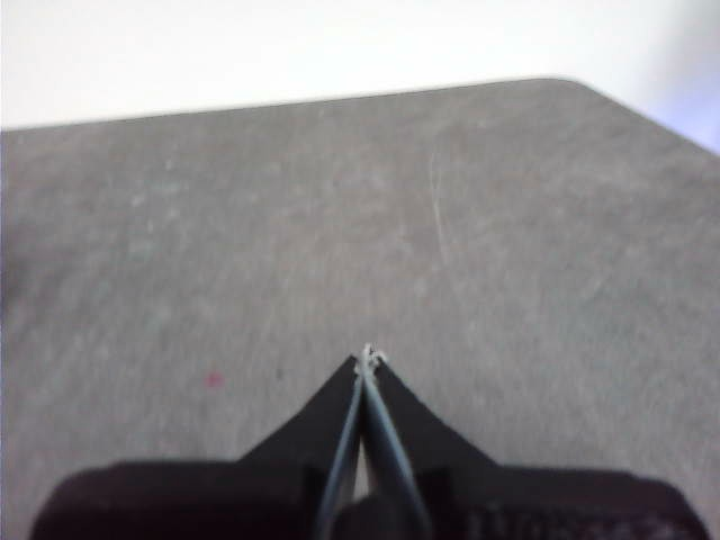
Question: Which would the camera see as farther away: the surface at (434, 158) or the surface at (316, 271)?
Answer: surface at (434, 158)

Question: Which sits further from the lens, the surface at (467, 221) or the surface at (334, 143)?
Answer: surface at (334, 143)

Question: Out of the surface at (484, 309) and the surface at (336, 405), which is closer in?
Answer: surface at (336, 405)

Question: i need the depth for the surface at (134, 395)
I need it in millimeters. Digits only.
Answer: 282

